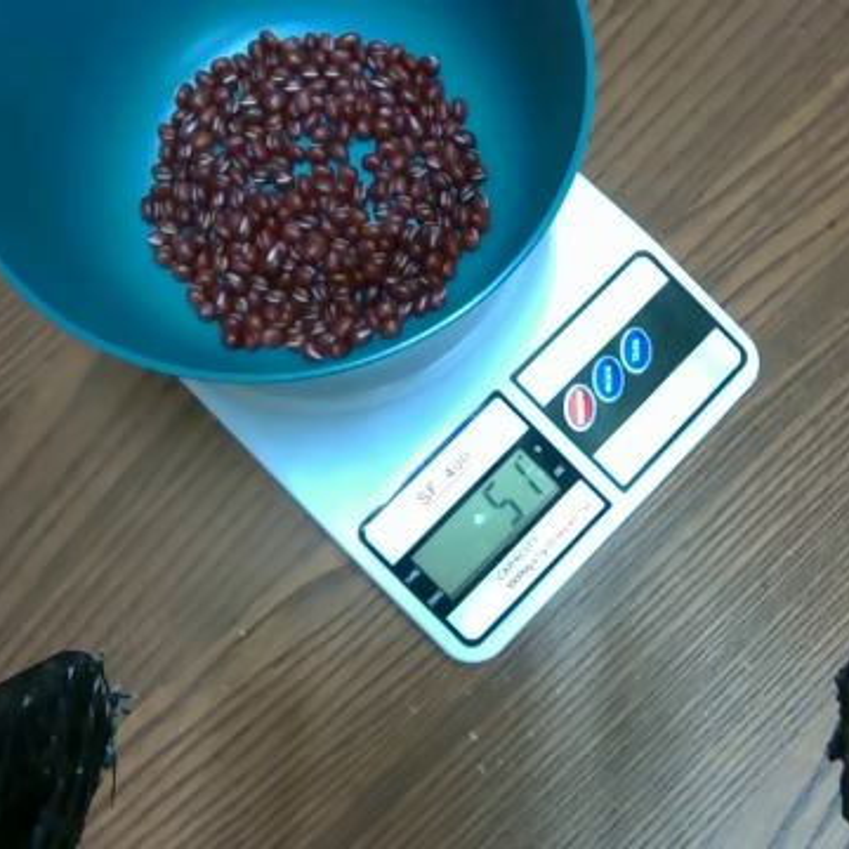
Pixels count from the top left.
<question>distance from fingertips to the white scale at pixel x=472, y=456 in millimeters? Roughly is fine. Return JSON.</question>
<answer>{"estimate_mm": 166}</answer>
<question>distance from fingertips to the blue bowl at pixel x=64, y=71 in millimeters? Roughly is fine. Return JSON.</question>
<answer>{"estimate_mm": 231}</answer>
